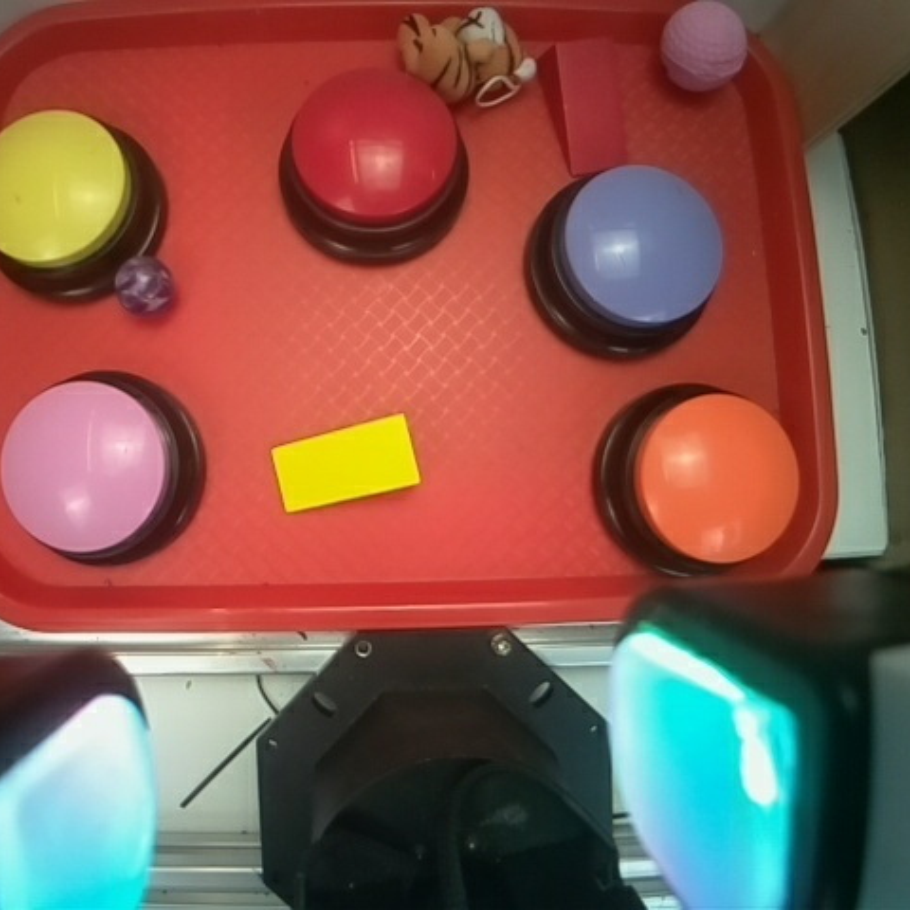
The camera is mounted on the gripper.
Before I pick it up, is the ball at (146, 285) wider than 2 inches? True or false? false
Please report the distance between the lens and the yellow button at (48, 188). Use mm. roughly 251 millimetres
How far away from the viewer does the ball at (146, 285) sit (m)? roughly 0.259 metres
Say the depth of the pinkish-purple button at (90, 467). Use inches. roughly 9.8 inches
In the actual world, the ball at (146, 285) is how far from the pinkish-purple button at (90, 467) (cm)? roughly 7.9 centimetres
